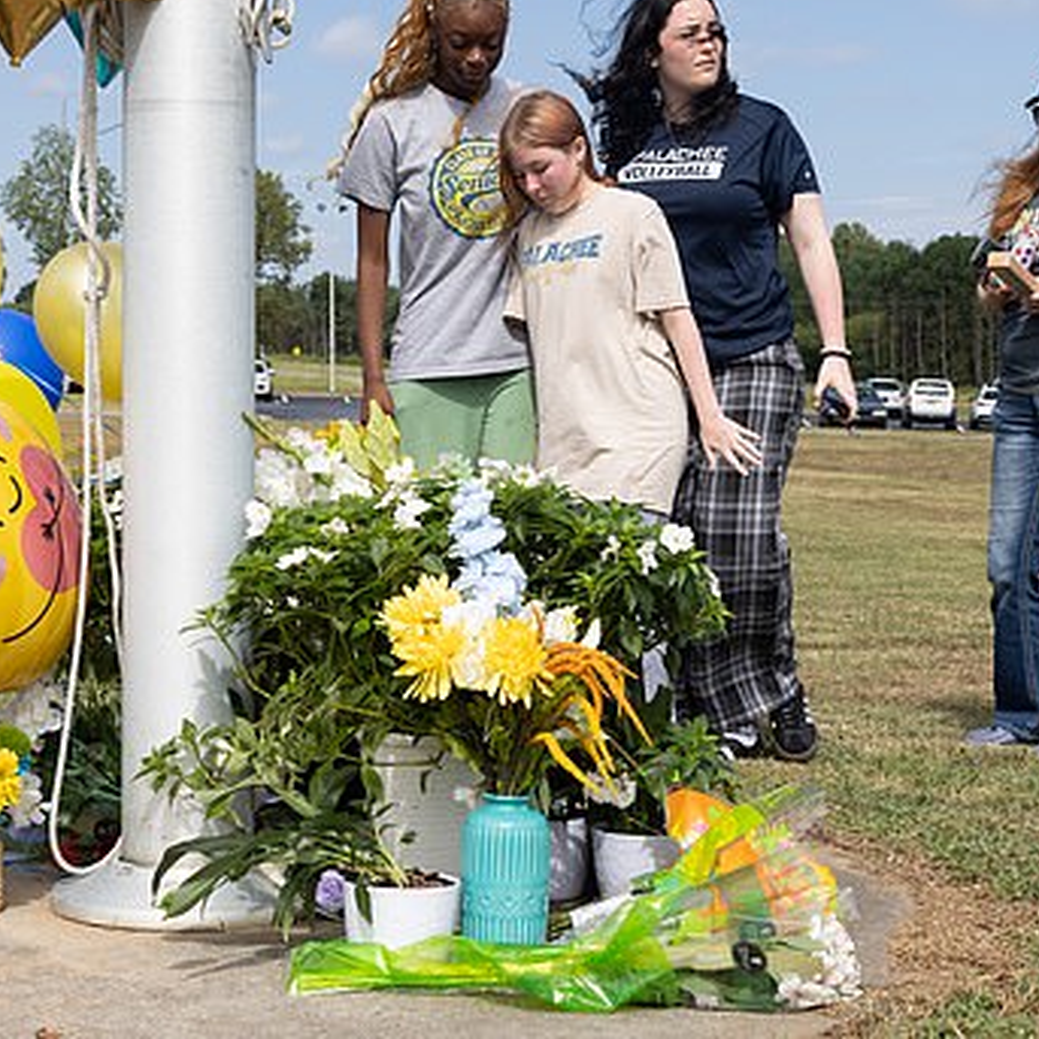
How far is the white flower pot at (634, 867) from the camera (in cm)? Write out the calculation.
Edge pixels: (591, 851), (680, 851)
Actual span ≈ 17.8 cm
Span in the image = 680 − 591 = 89 px
Focal length ≈ 2090 px
Depth = focal length × actual span / span in the image = 2090 × 17.8 / 89 = 418.0 cm
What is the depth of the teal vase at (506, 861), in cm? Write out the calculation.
Edge pixels: (507, 795), (503, 944)
Actual span ≈ 27.9 cm
Span in the image = √((507 − 503)² + (944 − 795)²) = 149 px
Depth = focal length × actual span / span in the image = 2090 × 27.9 / 149 = 391.3 cm
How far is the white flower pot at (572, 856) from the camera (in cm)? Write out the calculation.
Edge pixels: (567, 819), (570, 902)
Actual span ≈ 17.3 cm
Span in the image = √((570 − 567)² + (902 − 819)²) = 83 px
Depth = focal length × actual span / span in the image = 2090 × 17.3 / 83 = 435.6 cm
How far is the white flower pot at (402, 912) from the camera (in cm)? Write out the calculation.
Edge pixels: (343, 917), (460, 910)
Actual span ≈ 21.6 cm
Span in the image = √((460 − 343)² + (917 − 910)²) = 117 px
Depth = focal length × actual span / span in the image = 2090 × 21.6 / 117 = 385.8 cm
